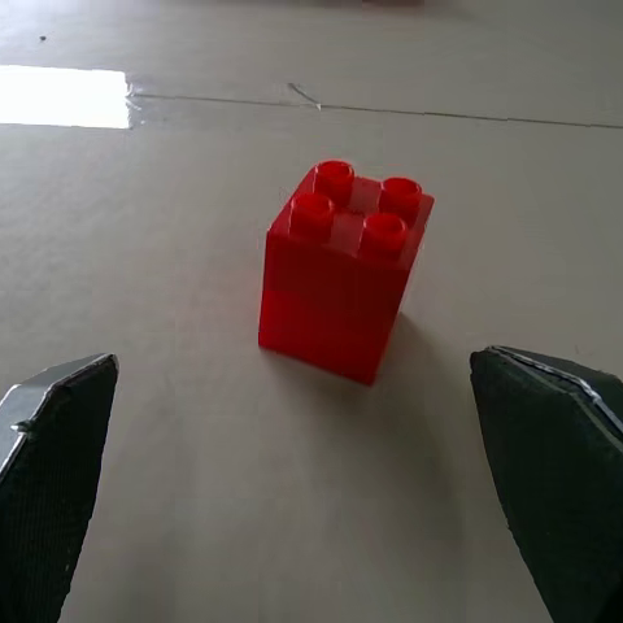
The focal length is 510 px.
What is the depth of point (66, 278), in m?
0.149
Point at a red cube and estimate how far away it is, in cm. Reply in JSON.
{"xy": [345, 236], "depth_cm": 11.7}
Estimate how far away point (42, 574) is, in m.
0.068
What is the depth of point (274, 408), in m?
0.126
